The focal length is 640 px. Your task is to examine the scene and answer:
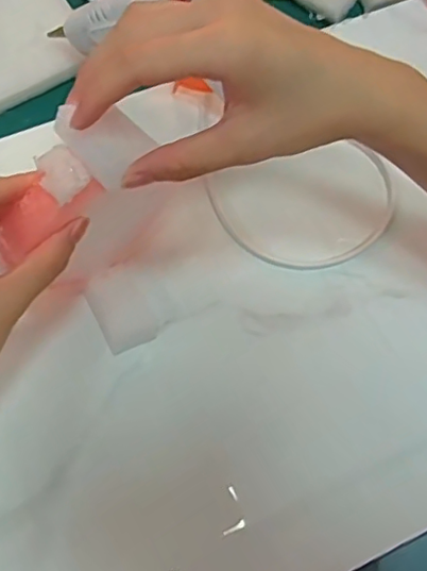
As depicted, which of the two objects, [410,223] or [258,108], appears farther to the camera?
[410,223]

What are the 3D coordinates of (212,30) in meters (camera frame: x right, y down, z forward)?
(0.000, -0.093, 0.222)

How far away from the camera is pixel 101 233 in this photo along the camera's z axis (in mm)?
353

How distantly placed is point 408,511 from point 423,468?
0.078ft

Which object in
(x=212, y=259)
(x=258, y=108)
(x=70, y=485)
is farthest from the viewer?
(x=212, y=259)

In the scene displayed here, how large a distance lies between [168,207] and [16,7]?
0.192 meters

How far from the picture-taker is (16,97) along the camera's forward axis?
40.3 cm

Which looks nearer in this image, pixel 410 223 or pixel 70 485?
pixel 70 485

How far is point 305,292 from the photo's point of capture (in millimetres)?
370

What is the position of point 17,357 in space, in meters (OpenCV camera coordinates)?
(-0.105, 0.037, 0.341)

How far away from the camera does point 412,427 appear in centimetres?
35.9

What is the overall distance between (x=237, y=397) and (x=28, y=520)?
12.2 cm

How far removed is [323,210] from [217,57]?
0.184 m

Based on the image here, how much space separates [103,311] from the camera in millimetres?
354

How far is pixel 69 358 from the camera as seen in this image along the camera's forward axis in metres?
0.347

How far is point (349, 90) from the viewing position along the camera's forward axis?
243 millimetres

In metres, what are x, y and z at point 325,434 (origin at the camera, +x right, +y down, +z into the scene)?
(0.058, 0.076, 0.353)

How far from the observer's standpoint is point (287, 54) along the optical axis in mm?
229

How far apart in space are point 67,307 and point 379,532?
195 millimetres

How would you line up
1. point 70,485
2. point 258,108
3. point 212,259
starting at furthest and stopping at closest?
point 212,259 > point 70,485 > point 258,108

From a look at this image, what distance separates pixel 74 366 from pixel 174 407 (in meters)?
0.058

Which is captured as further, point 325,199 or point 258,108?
point 325,199

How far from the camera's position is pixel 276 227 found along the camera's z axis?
38.8 cm
